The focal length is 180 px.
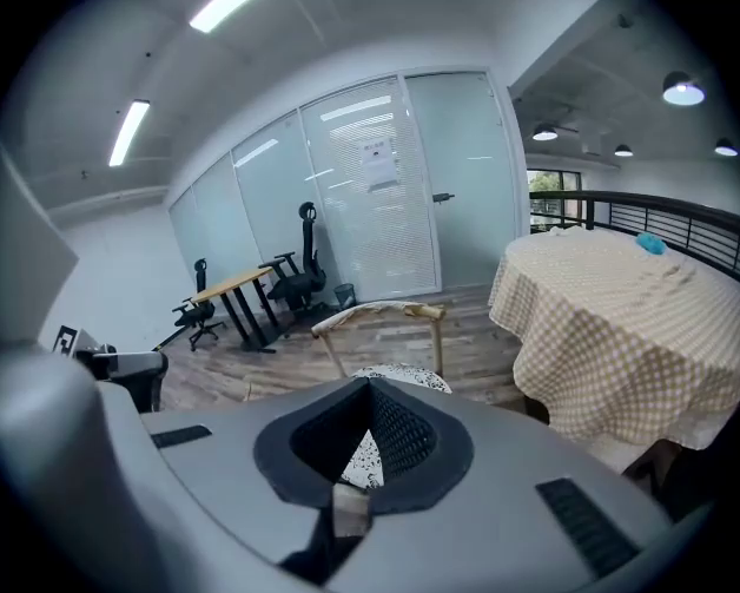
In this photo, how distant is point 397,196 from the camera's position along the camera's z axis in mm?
1621

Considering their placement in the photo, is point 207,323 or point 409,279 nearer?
point 409,279

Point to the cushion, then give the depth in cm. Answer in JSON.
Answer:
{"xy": [405, 375], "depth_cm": 55.7}

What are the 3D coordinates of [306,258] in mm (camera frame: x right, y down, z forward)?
(-589, -352, 1605)

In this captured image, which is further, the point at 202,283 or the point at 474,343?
the point at 202,283

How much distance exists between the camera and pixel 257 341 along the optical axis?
185.0cm

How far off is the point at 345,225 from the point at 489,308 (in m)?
1.636

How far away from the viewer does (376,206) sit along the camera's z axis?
66.92 inches

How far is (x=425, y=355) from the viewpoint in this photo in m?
1.183

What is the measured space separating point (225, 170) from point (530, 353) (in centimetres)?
326.9

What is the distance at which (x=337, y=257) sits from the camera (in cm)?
200.7

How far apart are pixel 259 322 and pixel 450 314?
240.1 centimetres

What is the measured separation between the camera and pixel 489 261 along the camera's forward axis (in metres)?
1.754

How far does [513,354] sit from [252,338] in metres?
2.538

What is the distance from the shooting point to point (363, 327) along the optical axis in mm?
1689

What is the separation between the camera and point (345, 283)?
2.131 meters

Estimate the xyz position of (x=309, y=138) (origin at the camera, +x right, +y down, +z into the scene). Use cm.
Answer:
(-63.6, -166.1, 146.5)

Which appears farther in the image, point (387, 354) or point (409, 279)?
point (409, 279)
